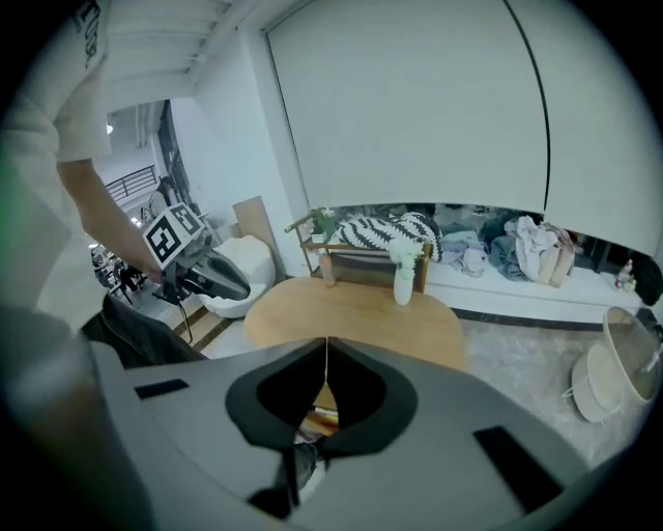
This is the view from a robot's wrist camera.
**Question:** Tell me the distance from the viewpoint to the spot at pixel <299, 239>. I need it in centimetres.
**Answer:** about 91.5 centimetres

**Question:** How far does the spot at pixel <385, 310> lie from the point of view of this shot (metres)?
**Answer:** about 0.641 metres

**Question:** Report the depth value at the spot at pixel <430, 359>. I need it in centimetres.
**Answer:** about 41.5 centimetres

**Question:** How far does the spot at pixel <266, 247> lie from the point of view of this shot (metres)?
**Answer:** about 1.564 metres

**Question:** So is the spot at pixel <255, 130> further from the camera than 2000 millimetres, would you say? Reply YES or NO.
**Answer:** NO

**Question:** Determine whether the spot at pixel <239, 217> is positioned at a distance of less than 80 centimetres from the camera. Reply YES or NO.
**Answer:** NO

